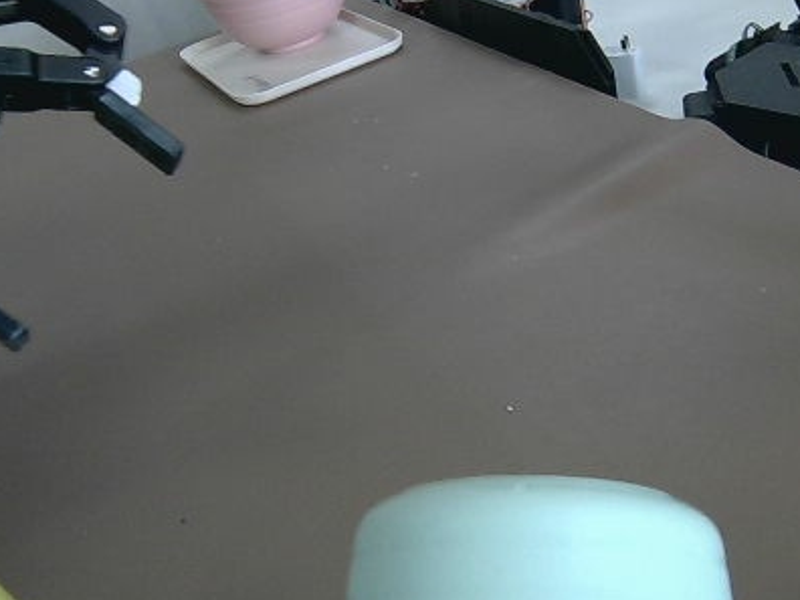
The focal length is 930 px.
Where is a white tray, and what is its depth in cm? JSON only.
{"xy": [251, 77], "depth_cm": 113.2}
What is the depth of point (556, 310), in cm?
60.1
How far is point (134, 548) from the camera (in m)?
0.51
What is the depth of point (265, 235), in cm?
78.6
